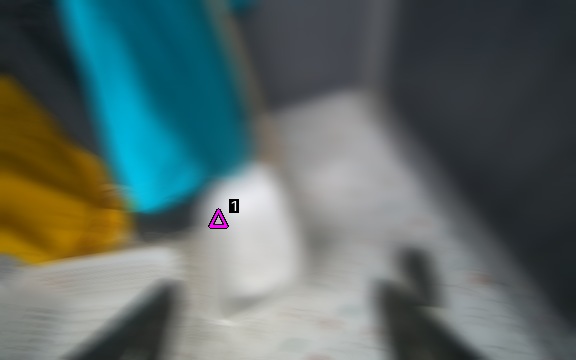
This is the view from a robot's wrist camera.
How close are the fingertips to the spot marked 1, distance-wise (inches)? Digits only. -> 14.8
